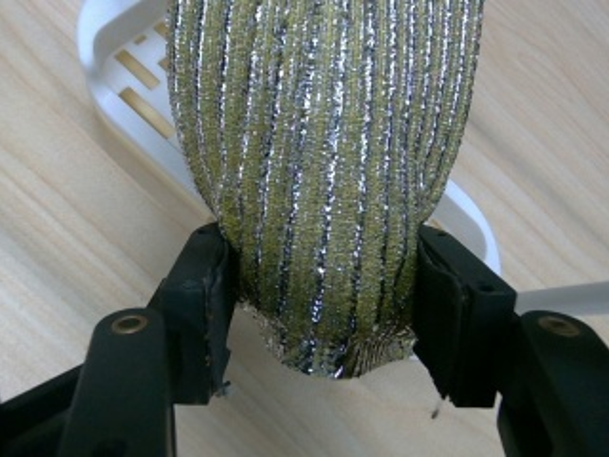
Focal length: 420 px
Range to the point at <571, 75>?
22.0 centimetres.
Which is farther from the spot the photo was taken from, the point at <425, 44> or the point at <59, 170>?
The point at <59, 170>.
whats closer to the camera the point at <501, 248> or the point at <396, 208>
The point at <396, 208>.
